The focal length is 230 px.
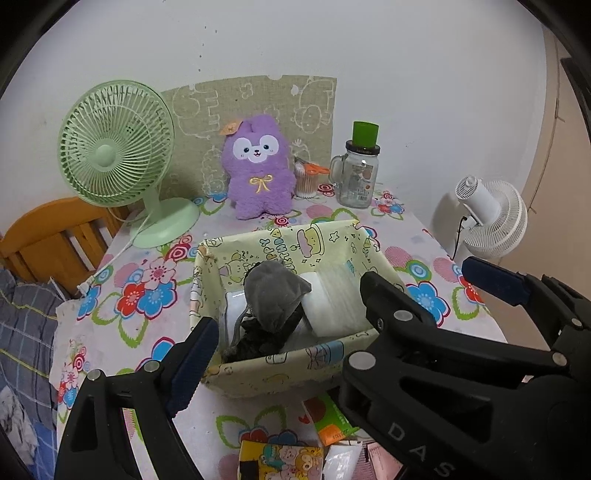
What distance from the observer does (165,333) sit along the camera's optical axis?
10.06 inches

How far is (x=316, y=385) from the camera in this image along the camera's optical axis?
21.8 centimetres

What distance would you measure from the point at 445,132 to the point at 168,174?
79.9cm

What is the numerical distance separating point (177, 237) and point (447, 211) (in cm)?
89.9

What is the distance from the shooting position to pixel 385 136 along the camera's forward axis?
512 mm

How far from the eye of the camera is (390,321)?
74 millimetres

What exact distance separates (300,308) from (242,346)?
0.082 m

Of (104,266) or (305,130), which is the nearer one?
(104,266)

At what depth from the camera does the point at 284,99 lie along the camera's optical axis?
16.29 inches

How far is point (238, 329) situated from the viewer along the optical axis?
0.259 metres

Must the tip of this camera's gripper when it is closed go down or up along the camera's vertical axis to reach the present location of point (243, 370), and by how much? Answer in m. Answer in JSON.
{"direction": "down", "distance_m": 0.043}

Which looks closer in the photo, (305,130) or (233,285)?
(233,285)

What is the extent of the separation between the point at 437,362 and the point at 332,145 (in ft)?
1.808

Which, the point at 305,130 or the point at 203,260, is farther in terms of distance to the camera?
the point at 305,130

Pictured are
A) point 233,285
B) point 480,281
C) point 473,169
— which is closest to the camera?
point 480,281

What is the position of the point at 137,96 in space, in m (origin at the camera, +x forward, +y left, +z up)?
(0.190, 0.220, 0.222)

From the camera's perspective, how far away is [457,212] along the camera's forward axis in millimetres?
745

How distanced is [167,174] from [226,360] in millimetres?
477

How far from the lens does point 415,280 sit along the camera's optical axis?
33.1 centimetres

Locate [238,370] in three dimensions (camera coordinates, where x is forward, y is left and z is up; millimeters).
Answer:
(139, 41, -77)

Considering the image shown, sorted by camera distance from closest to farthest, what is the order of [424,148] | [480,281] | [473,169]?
[480,281], [424,148], [473,169]

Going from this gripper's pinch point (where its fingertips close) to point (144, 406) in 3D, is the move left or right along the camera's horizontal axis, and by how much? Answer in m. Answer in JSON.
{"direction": "left", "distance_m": 0.050}

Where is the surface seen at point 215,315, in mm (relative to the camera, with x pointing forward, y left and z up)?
(220, 86, -60)

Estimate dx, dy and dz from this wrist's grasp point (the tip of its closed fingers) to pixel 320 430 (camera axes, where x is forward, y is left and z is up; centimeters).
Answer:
(3.2, -2.0, -12.2)

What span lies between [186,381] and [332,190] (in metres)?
0.534

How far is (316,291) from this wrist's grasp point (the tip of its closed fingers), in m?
0.129

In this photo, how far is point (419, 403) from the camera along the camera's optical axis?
0.043 metres
